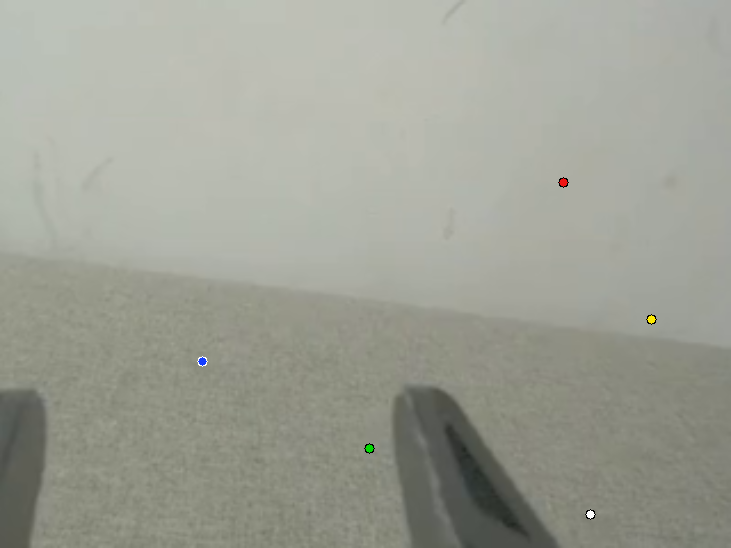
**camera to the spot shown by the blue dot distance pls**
35.4 centimeters.

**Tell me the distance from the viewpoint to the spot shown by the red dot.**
57.2 centimeters.

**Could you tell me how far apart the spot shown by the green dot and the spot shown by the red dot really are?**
30.2 centimeters.

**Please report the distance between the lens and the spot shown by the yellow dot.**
62.1 centimeters.

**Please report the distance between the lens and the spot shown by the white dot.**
30.7 centimeters.

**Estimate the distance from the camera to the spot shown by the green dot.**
31.9 centimeters.

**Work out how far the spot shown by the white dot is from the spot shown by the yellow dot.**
33.7 centimeters.

